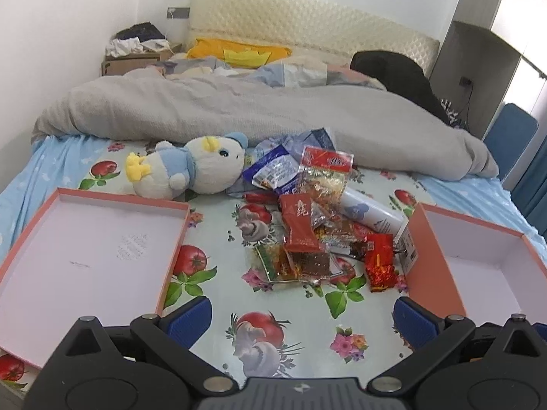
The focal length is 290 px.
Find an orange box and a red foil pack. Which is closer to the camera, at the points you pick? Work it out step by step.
Orange box: at (476, 269), depth ≈ 59.1 cm
Red foil pack: at (379, 255), depth ≈ 49.4 cm
Comparison: 49.4 < 59.1
Answer: red foil pack
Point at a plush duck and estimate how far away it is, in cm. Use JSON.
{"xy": [209, 164], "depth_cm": 50.1}
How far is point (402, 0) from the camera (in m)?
1.46
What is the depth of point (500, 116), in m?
1.58
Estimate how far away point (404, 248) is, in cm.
54.4
